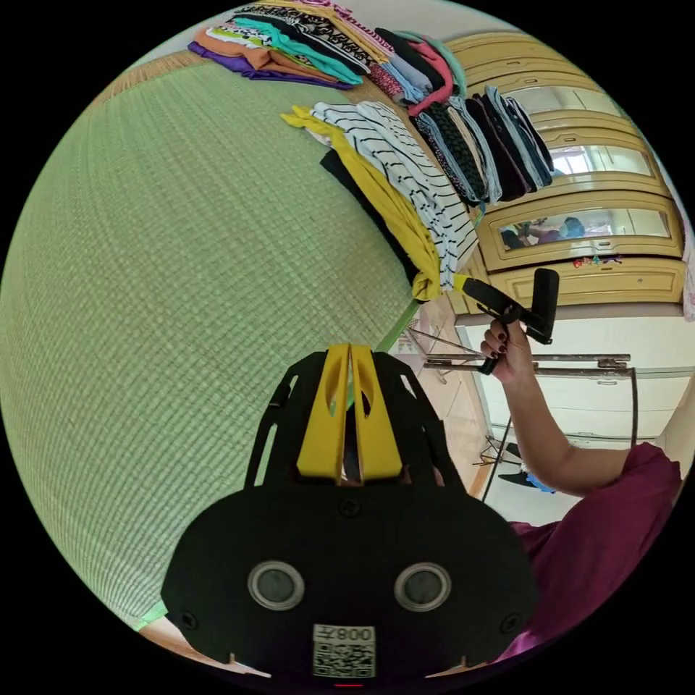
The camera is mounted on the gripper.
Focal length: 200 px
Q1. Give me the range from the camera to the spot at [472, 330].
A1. 2.376 m.

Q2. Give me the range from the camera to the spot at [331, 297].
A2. 0.321 m.

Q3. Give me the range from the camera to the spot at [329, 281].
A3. 0.319 m.

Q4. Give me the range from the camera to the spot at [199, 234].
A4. 0.195 m.

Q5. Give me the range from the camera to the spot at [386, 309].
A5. 0.394 m.

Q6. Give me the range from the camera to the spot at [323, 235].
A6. 0.313 m.

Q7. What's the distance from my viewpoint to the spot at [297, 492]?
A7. 0.050 m.

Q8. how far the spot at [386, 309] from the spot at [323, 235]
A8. 0.184 m.

